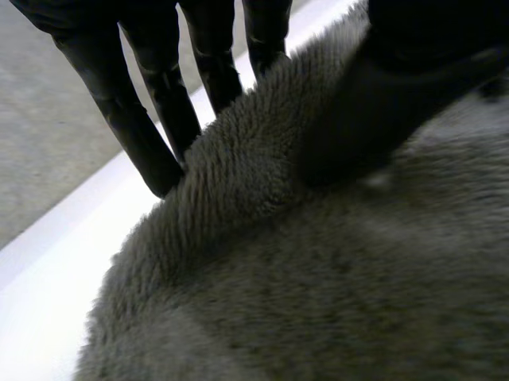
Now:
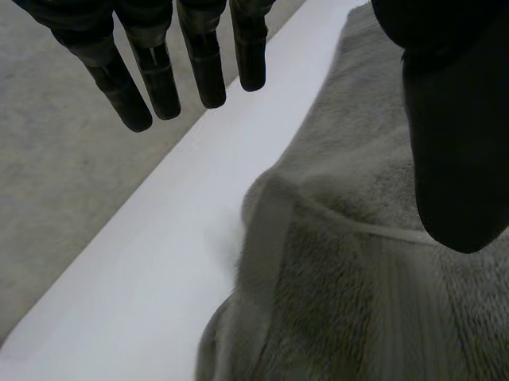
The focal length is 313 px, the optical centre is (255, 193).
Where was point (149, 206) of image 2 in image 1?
[48, 238]
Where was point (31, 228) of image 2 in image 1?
out of view
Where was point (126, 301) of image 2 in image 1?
out of view
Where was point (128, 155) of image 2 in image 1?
[38, 170]
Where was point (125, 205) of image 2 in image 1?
[23, 234]
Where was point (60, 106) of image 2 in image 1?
out of view
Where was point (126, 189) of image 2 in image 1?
[28, 213]
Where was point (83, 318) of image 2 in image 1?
out of view
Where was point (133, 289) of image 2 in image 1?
out of view
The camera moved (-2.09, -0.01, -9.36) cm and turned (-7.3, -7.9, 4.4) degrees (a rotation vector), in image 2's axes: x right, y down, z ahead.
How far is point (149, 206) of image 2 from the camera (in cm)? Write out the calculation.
Same point in image 1: (48, 238)
Lens distortion: small
With the camera's turn undone = (48, 238) rotated by (7.3, 7.9, -4.4) degrees = (109, 209)
Shift in x = 109 - 149 = -40 px
Pixels from centre = 109 - 255 = -146 px
Depth = (focal length · move right - pixels from centre · move ahead) / shift = (313 · (-2.09) - (-146) · (-9.36)) / (-40) = (-654.17 - 1366.56) / (-40) = -2020.73 / (-40) = 50.5 cm
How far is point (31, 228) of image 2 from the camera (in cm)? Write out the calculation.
Same point in image 1: out of view, so can't triangulate
Estimated depth ≈ 52.9 cm
